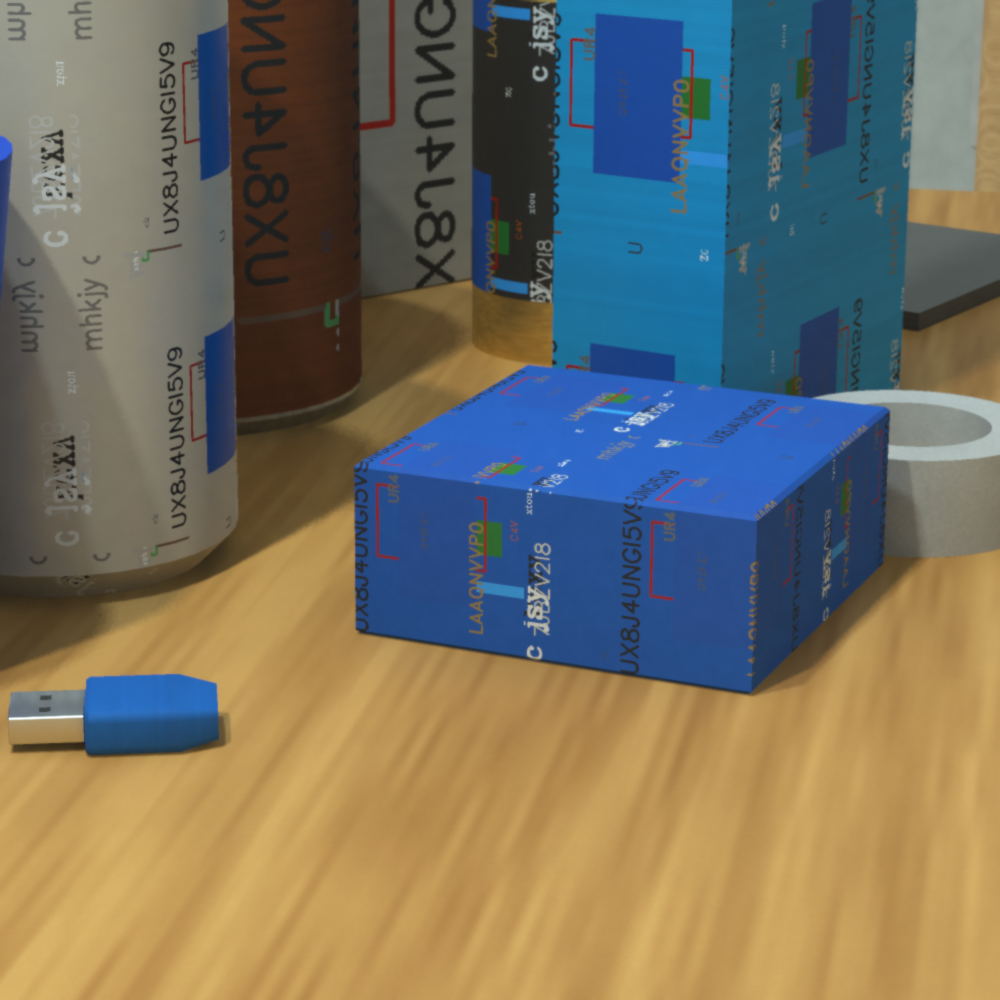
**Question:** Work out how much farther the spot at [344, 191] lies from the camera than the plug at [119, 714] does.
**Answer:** 17.8 centimeters.

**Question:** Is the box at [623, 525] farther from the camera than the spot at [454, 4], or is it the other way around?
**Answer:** The spot at [454, 4].

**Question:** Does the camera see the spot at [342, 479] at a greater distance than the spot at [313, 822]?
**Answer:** Yes.

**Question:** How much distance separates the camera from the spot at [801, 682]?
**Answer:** 50.6 centimeters.

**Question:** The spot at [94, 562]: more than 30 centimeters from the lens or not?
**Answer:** Yes.

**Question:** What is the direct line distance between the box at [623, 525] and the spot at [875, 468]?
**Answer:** 7.1 centimeters.

